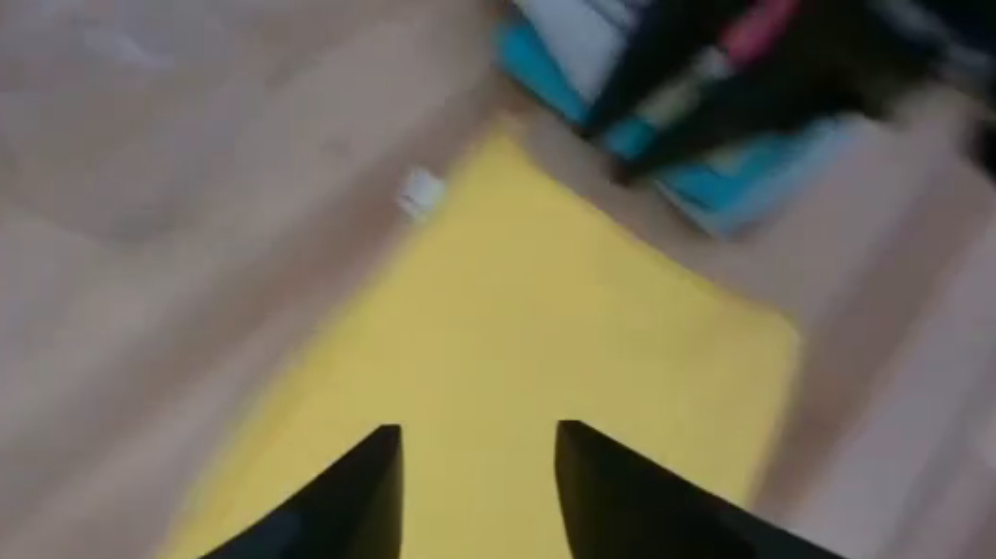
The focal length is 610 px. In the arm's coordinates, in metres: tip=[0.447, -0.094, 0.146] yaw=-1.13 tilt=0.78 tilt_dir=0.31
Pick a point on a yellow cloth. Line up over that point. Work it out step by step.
Yellow cloth: at (529, 325)
Where the gripper would land: (401, 540)
Gap right in the image ≈ 0.058 m
Gap up in the image ≈ 0.098 m
Image right, in the arm's axes = (cos(yaw), sin(yaw)) = (cos(-1.13), sin(-1.13)) = (0.427, -0.904)
Image up, in the arm's axes = (-sin(yaw), cos(yaw)) = (0.904, 0.427)
Move = gap right × image right + gap up × image up = 0.058 × (0.427, -0.904) + 0.098 × (0.904, 0.427) = (0.113, -0.011) m
Target = tip + move = (0.447, -0.094) + (0.113, -0.011) = (0.560, -0.105) m
Length of the move = √(0.113² + (-0.011)²) = 0.114 m
Lined up before moving (within 0.02 m)? 0.114 ≥ 0.02, so no
